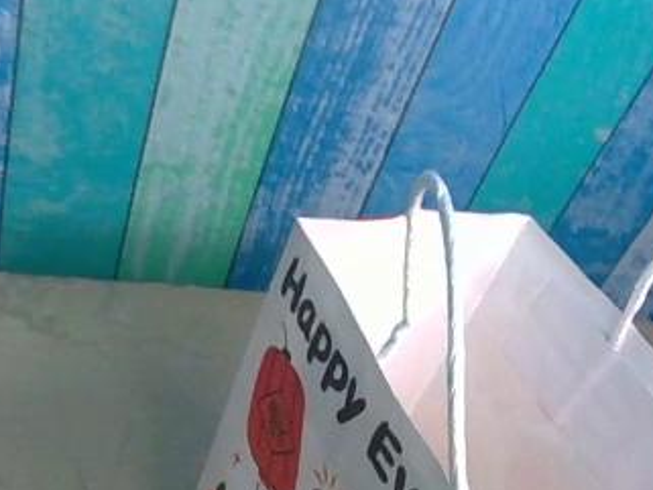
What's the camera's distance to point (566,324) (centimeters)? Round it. The depth of point (566,324) is 32 cm.
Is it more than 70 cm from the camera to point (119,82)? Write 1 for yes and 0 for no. 0
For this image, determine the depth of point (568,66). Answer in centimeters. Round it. Point (568,66) is at a depth of 65 cm.
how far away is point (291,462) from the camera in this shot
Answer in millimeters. The estimated depth of point (291,462) from the camera is 290 mm.
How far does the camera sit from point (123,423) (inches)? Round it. The distance between the lens and point (123,423) is 20 in.
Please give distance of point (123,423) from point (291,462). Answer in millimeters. Going straight from point (123,423) to point (291,462) covers 255 mm.
